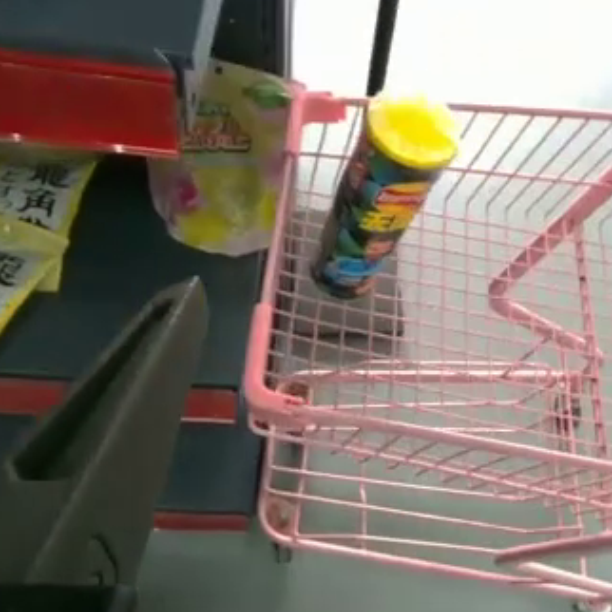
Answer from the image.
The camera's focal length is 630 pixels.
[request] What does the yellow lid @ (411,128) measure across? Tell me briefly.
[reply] Something like 6.0 cm.
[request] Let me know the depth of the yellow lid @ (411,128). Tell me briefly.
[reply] Approximately 42.7 cm.
